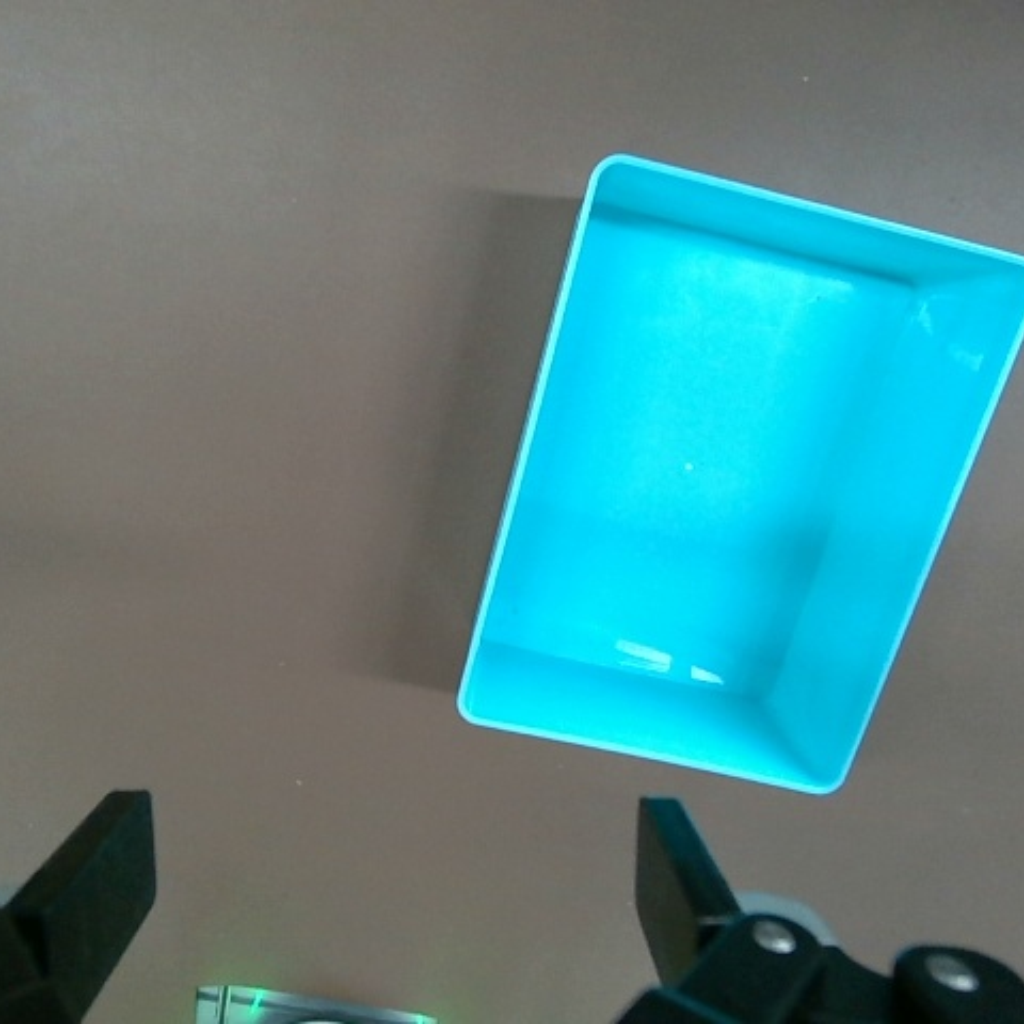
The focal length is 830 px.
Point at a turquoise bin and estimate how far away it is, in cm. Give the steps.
Location: (773, 378)
Endpoints: (525, 432), (941, 538)
Size in pixels = √((941 − 525)² + (538 − 432)²) = 429 px
True size ≈ 25.0 cm
Distance = focal length × true size ÷ size in pixels = 830 × 25.0 ÷ 429 = 48.4 cm
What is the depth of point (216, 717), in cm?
60.2
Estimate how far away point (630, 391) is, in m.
0.538
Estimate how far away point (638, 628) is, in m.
0.580
